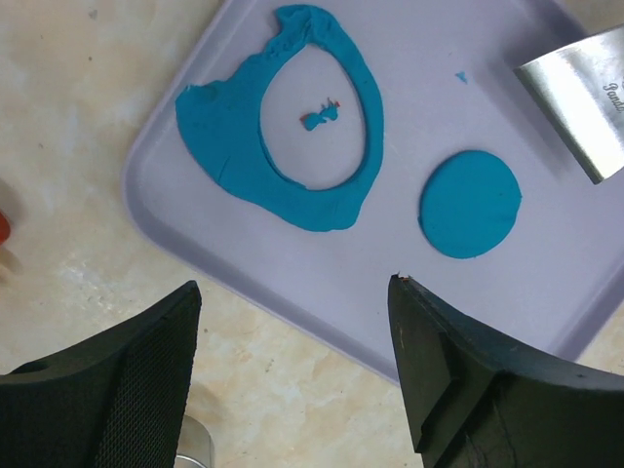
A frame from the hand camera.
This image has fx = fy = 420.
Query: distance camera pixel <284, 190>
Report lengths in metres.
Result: ~0.219 m.
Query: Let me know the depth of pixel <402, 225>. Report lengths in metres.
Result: ~0.244 m.
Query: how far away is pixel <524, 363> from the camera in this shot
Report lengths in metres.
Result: ~0.084 m.
